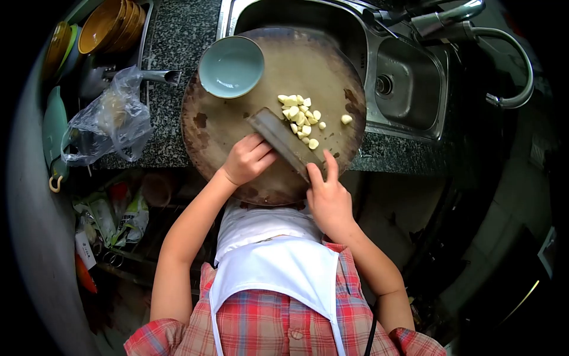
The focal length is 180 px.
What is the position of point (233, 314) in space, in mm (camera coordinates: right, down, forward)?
(-60, 144, 160)

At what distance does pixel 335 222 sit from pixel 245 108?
0.894ft

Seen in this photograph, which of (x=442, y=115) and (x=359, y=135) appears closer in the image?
(x=359, y=135)

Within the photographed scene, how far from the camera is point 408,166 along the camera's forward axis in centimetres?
48.0

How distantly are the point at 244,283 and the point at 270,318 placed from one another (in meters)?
0.056

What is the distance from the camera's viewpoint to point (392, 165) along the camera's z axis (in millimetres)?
470

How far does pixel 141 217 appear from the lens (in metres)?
0.803

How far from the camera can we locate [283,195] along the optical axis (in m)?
0.425

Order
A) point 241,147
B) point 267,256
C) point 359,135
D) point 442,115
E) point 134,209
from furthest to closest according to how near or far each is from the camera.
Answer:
point 134,209, point 442,115, point 359,135, point 241,147, point 267,256

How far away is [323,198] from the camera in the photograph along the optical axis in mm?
304

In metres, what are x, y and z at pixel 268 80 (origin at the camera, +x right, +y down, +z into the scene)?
(-0.038, -0.205, 0.316)

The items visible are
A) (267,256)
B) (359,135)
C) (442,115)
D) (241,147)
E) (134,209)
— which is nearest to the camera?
(267,256)

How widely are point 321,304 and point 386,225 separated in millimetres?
1104

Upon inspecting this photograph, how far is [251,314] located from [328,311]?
0.285 ft

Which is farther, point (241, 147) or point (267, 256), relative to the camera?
point (241, 147)

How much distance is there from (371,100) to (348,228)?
0.326m

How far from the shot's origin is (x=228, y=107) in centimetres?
32.7

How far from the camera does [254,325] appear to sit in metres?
0.147

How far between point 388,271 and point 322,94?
0.376 meters

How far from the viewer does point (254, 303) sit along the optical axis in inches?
6.72

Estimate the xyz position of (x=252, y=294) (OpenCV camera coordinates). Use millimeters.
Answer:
(-40, 126, 180)

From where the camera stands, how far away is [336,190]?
30.4cm

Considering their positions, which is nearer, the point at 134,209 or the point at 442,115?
the point at 442,115
